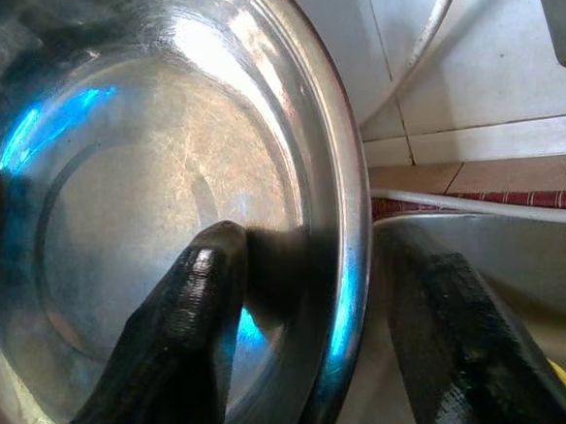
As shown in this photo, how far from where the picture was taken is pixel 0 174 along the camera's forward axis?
142 mm

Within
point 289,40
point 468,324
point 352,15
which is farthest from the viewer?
point 352,15

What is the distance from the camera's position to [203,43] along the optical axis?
0.115 meters

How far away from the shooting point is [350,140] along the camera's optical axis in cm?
7.5

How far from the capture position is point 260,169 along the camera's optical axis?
0.111m

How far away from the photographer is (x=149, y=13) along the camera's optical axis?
12.1 centimetres

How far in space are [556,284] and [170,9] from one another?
0.359 meters

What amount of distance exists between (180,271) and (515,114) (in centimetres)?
37.6

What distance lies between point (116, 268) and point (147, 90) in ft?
0.201

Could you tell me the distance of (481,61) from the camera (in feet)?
1.128

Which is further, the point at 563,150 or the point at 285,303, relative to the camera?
the point at 563,150

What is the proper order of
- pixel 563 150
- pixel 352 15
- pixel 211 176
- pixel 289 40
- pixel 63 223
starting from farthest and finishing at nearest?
1. pixel 352 15
2. pixel 563 150
3. pixel 63 223
4. pixel 211 176
5. pixel 289 40

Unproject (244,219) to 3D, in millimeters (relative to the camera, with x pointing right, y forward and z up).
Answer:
(-11, 112, -2)

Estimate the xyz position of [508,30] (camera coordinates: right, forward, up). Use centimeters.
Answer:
(18.5, 31.9, 14.9)

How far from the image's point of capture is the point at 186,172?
124 millimetres

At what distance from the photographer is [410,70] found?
0.372m

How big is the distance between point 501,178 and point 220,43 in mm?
327

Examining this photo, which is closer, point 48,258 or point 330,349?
point 330,349

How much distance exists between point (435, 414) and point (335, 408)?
1.6 centimetres

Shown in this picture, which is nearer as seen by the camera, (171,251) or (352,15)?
(171,251)

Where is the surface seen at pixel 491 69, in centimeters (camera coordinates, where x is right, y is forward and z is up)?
(18.4, 34.3, 12.6)

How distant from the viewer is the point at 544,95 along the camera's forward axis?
33.1cm

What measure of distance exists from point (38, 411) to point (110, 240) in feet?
0.235
